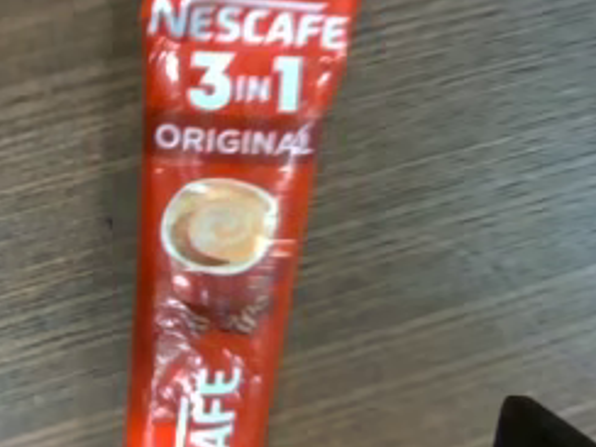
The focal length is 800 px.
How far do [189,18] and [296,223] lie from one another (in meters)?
0.039

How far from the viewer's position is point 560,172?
15.5cm

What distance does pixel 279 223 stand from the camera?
12.9 cm

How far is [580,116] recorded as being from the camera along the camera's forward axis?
0.151 m

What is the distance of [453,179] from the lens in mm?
149

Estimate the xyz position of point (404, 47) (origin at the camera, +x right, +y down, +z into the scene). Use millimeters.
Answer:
(18, -30, 135)

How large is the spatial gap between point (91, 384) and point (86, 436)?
0.039ft

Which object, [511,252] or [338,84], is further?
[511,252]

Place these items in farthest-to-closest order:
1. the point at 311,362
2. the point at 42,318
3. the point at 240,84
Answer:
the point at 311,362
the point at 42,318
the point at 240,84

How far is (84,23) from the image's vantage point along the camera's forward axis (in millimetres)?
118

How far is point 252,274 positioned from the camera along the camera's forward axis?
0.131m

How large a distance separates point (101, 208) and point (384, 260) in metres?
0.054

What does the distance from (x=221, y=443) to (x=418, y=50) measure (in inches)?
3.04

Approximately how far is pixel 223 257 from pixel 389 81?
0.137ft

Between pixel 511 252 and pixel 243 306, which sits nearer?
pixel 243 306

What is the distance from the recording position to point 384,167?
144 mm

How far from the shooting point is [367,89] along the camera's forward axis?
13.7 cm

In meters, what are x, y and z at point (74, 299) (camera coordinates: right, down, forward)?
(-0.039, 0.013, 0.139)

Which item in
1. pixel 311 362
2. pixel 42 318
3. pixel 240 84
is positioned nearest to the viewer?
pixel 240 84

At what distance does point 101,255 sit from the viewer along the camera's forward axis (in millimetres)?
137

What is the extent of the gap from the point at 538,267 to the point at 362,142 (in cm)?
4.8

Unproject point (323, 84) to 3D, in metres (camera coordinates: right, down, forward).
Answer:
(0.004, -0.022, 0.123)

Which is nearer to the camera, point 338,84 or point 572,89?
point 338,84
